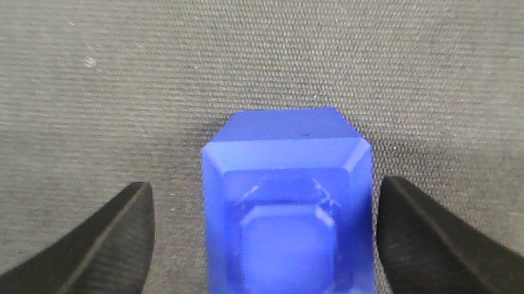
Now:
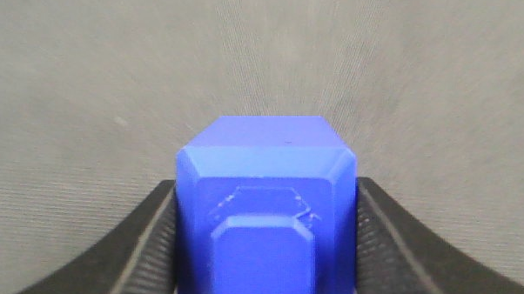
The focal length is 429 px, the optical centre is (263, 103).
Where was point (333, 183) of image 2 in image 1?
moved
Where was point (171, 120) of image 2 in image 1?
[166, 44]
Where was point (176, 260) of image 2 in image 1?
on the gripper
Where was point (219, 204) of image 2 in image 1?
moved
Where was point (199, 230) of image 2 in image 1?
moved
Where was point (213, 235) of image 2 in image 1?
moved
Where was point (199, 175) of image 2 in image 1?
moved
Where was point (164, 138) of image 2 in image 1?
[158, 75]
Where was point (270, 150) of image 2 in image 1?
moved
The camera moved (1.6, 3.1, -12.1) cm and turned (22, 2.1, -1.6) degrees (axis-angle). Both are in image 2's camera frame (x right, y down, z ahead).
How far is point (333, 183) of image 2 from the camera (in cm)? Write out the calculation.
Match in image 1: it moved, so can't triangulate
Depth ≈ 10.0 cm
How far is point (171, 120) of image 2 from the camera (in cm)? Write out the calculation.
Match in image 1: (166, 44)
Lens distortion: small
With the camera's turn undone = (166, 44) rotated by (-22, -2.1, 1.6) degrees = (146, 208)
Shift in y = 208 − 120 = 88 px
Pixels from centre = 208 − 103 = 105 px
Depth = (focal length × move down − pixels from centre × move ahead) / shift = (429 × 3.1 − 105 × (-12.1)) / 88 = (1329.9 − (-1270.5)) / 88 = 2600.4 / 88 = 29.6 cm
